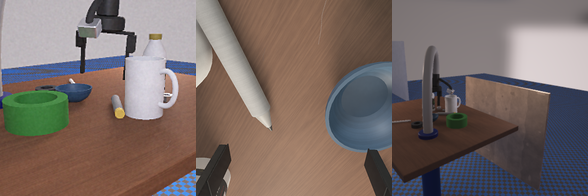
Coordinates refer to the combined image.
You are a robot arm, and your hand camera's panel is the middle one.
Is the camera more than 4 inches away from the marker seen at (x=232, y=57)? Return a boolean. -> true
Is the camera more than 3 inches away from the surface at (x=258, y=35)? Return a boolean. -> true
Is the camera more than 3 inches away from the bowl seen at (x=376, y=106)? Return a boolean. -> true
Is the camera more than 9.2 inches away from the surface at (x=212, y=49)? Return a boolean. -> false
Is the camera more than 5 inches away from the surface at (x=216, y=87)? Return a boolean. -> true
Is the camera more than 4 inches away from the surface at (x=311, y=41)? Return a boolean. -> true
